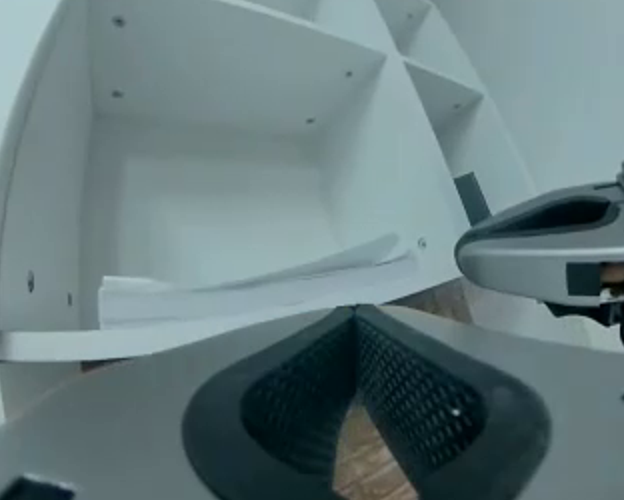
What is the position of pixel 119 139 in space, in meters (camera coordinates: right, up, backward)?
(-0.280, 0.141, -0.380)

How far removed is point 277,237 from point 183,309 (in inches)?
11.85

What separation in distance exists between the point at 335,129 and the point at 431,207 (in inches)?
9.27

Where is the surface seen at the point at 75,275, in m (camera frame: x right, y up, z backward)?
(-0.260, -0.042, -0.306)

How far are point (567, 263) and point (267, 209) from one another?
1.365 ft

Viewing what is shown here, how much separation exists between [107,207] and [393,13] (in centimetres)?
72.1

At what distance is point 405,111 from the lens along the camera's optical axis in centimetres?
35.6

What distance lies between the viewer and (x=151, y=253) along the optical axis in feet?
1.251

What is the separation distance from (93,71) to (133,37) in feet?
0.243

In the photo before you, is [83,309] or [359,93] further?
[359,93]

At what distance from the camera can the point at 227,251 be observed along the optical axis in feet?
1.412

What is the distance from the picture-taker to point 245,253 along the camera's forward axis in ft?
1.452

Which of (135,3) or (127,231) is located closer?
(135,3)

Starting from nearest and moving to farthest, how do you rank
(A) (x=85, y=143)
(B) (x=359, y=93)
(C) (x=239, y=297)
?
1. (C) (x=239, y=297)
2. (A) (x=85, y=143)
3. (B) (x=359, y=93)

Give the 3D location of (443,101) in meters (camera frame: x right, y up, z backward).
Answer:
(0.253, 0.278, -0.498)

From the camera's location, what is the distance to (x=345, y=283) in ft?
0.759

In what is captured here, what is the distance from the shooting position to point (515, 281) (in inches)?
4.85

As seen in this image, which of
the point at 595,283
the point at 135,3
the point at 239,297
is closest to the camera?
the point at 595,283

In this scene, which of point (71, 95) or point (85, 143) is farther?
point (85, 143)

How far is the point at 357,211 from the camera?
466mm

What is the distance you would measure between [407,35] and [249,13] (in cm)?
56.5

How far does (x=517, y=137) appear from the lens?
73.3 centimetres

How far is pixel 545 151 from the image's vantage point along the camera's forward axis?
0.672 m
